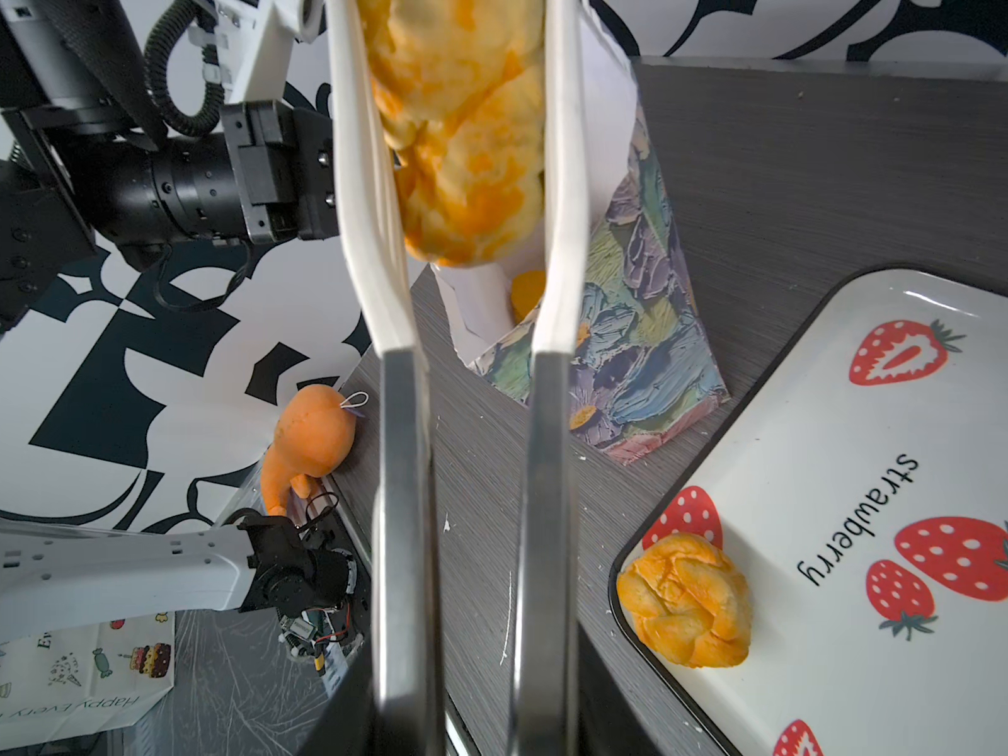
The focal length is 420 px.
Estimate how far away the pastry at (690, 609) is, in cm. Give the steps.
Real size ≈ 8.3 cm
Opposite edges: (649, 647), (736, 568)
Apparent size = sqrt((736 - 649)^2 + (647 - 568)^2) = 118 px
Depth = focal length * real size / apparent size = 420 * 8.3 / 118 = 29.5 cm
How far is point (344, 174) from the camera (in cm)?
8.2
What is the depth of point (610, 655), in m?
0.362
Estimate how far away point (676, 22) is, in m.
0.534
